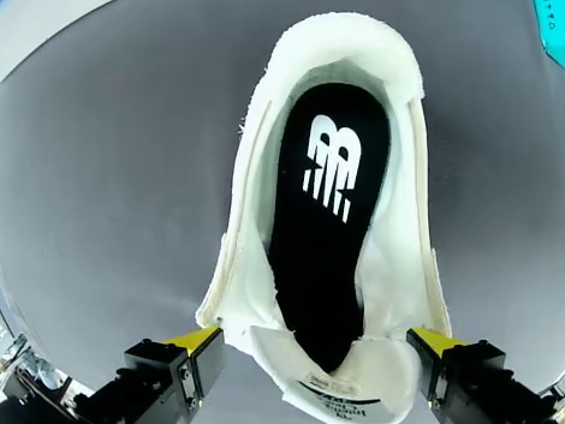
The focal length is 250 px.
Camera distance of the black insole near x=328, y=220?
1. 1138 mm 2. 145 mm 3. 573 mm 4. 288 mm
2.
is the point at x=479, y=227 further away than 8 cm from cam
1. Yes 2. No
1.
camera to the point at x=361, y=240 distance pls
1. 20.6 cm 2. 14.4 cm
2.
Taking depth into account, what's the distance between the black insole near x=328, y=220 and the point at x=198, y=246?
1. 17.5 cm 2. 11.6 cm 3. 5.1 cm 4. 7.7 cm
2.
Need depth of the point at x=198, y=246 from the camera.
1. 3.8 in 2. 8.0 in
2.
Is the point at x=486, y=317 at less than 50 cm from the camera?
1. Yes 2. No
1.
